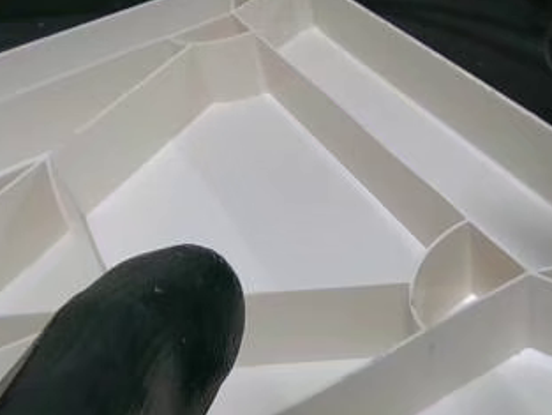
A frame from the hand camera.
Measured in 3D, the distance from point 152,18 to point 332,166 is 15.4 centimeters.
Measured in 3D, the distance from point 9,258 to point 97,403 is 23.9 centimeters.
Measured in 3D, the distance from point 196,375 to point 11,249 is 22.5 centimeters.
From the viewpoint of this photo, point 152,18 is 40.0 centimeters away.
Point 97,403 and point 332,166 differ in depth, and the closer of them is point 97,403.
